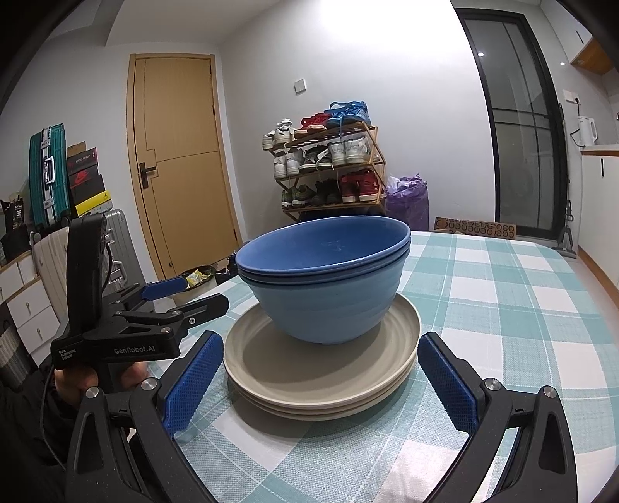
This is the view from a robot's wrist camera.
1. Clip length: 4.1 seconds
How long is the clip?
4.1 seconds
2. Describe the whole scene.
Blue bowls sit stacked on beige plates on a table with a teal and white checked cloth, between the jaws of a gripper. Another black gripper with blue pads is held by a hand on the left. Behind the table are a wooden door, a rack of shoes, suitcases and a dark-framed glass door.
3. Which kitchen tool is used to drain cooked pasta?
A colander
4. Checking: how far is point (x=492, y=201) from my camera right now? Measure in inches.
44.2
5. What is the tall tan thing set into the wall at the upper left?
It is a closed wooden door with a dark handle.
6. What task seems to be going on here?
Stacking or moving dishes
